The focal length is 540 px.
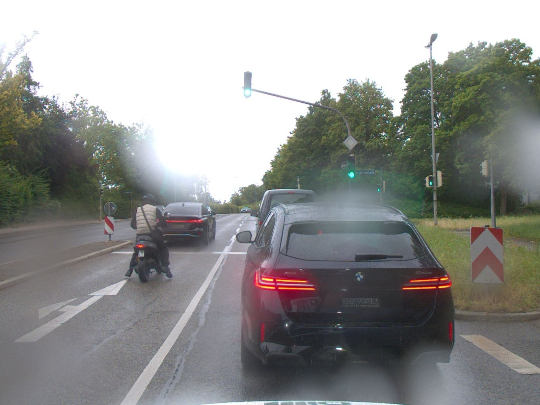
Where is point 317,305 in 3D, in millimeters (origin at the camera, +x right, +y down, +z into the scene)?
(372, 762, 4223)

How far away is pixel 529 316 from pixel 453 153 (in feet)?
145

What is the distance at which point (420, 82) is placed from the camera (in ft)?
166

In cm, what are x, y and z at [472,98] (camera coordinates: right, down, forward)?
(1825, -892, 4877)

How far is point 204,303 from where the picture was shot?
8.27 metres

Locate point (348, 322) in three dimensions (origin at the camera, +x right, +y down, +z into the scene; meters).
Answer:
(0.61, 0.89, 4.23)

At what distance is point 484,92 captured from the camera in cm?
4672

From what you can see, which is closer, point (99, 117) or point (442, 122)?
point (442, 122)

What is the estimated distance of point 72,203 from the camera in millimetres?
42421

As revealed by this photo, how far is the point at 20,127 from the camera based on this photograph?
94.7 feet

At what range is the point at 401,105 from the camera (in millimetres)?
52880

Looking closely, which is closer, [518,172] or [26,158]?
[518,172]

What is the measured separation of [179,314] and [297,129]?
65324 millimetres

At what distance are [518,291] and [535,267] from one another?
6.48 ft

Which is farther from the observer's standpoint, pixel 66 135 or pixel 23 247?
pixel 66 135

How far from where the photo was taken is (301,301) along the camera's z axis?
4232 millimetres

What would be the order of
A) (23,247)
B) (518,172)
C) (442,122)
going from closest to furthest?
(23,247)
(518,172)
(442,122)

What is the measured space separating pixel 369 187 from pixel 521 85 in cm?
1513

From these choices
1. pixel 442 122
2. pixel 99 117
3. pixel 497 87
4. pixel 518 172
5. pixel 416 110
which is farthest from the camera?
pixel 99 117

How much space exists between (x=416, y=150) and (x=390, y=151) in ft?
37.0

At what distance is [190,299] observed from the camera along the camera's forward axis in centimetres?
871

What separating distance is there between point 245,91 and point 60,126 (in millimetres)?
25925

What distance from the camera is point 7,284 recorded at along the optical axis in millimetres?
9783
